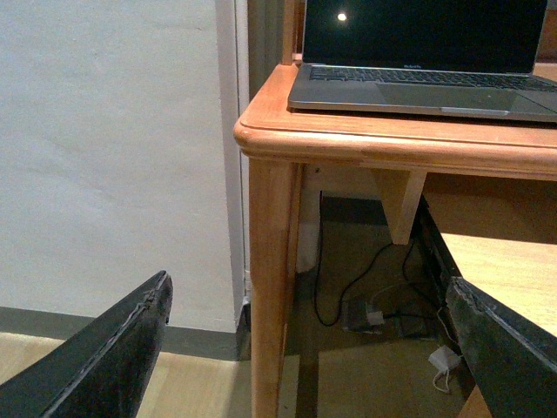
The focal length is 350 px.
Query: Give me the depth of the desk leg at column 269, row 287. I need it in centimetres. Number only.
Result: 37.7
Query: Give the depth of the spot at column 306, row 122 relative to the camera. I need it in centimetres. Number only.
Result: 29.1
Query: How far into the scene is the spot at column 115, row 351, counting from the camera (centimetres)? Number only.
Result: 7.1
